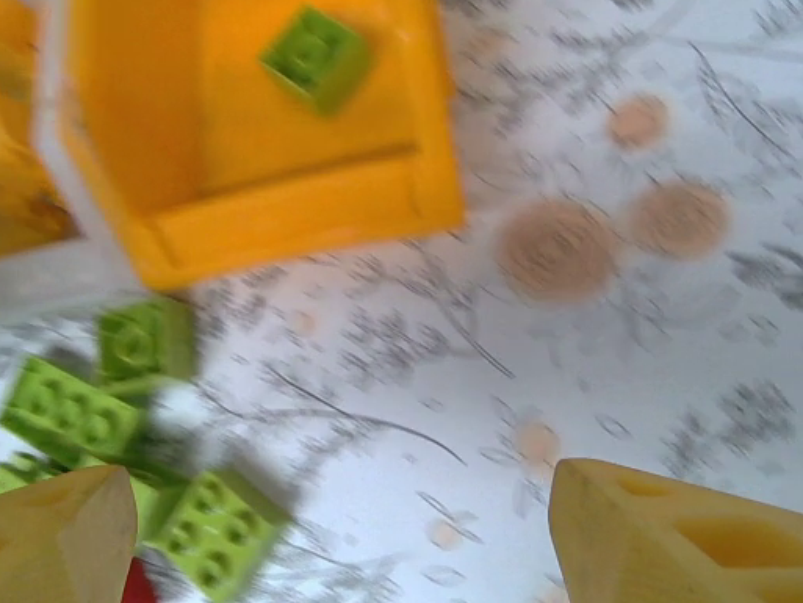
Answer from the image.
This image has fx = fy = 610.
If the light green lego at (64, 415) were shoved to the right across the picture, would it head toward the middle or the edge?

The middle.

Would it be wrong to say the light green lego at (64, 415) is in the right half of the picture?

Yes.

